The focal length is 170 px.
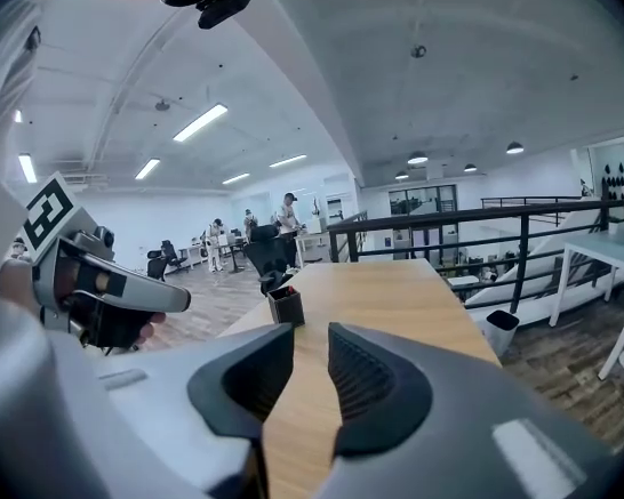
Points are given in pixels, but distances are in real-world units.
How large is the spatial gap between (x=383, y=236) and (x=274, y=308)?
7.003 meters

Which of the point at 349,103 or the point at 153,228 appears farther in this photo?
the point at 153,228

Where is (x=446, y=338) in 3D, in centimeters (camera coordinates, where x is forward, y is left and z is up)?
(37.3, -35.9, -24.5)

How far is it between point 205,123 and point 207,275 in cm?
364.3

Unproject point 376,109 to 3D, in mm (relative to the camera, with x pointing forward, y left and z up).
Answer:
(3137, -1511, 3226)

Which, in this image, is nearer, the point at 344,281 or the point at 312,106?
the point at 344,281

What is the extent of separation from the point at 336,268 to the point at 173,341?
80.25 inches

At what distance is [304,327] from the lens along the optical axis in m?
0.558

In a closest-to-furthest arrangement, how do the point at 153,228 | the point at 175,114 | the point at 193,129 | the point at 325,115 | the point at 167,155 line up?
the point at 325,115 < the point at 193,129 < the point at 175,114 < the point at 167,155 < the point at 153,228

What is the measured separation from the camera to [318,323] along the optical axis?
1.865ft

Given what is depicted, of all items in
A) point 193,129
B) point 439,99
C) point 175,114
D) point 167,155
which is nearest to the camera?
point 193,129

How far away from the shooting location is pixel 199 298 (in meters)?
2.768

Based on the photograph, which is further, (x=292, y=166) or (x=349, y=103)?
(x=292, y=166)

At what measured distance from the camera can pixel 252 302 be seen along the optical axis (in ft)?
8.186

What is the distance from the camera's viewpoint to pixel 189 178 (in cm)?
484.0

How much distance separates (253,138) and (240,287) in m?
3.978

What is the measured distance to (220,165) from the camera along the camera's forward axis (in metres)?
5.101

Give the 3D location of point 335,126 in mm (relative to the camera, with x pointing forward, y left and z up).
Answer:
(1821, -293, 1516)

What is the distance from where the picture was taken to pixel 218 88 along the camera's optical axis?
2.098 meters

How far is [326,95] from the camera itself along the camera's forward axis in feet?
4.010

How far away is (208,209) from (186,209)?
0.805 m

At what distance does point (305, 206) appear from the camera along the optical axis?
18.307 feet

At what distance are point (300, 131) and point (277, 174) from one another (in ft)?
5.642
